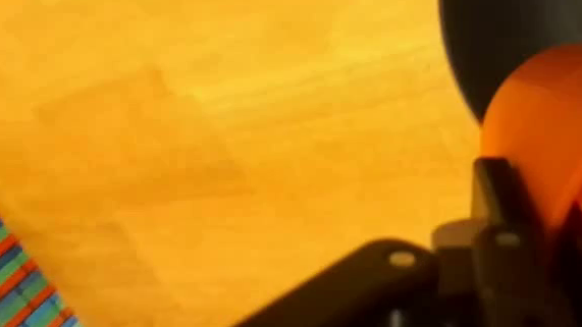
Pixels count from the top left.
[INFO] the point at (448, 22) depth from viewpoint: 288 mm
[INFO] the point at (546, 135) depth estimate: 149 mm
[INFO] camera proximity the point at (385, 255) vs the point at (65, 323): the point at (385, 255)
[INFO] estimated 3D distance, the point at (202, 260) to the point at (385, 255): 469 mm
